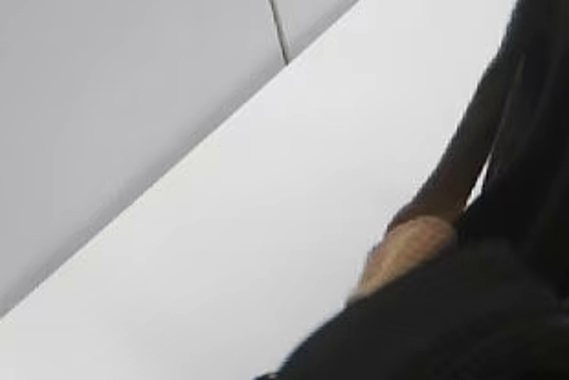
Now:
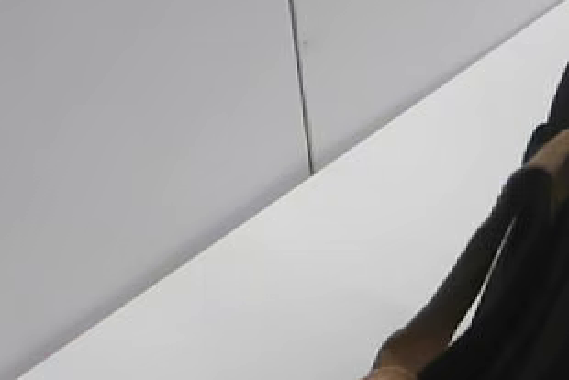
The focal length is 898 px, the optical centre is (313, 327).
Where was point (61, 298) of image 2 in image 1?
[33, 229]
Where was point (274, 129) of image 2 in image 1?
[239, 16]
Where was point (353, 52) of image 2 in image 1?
out of view
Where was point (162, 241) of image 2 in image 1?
[134, 155]
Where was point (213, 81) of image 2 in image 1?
out of view
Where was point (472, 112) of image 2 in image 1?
out of view
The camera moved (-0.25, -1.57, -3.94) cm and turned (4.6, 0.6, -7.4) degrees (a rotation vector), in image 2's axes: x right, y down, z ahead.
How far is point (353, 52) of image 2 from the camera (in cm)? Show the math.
In image 1: out of view, so can't triangulate
Depth ~ 59.3 cm
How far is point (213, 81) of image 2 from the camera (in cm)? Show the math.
In image 1: out of view, so can't triangulate
Depth ~ 52.3 cm
